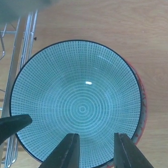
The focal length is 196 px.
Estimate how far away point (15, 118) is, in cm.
10.6
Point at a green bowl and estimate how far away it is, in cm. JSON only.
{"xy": [77, 102], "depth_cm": 20.9}
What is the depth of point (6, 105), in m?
0.17
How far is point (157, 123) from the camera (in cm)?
27.1
